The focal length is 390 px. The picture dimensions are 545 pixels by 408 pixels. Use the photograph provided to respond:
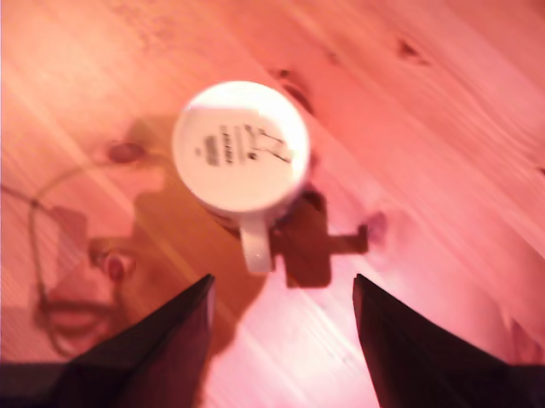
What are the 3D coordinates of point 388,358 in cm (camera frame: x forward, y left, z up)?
(10.1, -2.9, -4.0)

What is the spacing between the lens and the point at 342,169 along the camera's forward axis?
28.4 cm

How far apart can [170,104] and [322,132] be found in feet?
0.377

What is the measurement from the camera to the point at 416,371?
8.6 centimetres

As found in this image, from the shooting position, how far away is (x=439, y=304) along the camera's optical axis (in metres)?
0.271

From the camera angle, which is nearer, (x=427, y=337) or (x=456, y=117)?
(x=427, y=337)

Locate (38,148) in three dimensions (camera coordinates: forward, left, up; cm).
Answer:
(28.4, 17.4, 4.1)

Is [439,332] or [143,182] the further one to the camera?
[143,182]

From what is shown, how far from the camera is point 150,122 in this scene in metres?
0.288

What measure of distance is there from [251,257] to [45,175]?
17.2 centimetres

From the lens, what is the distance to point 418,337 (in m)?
0.089

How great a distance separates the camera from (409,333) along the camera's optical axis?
0.298 feet

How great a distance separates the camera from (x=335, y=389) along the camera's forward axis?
0.860ft

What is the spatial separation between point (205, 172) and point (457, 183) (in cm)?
18.7

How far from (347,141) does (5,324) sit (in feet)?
0.893

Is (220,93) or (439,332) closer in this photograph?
(439,332)

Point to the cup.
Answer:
(241, 149)

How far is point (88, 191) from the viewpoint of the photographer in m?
0.281
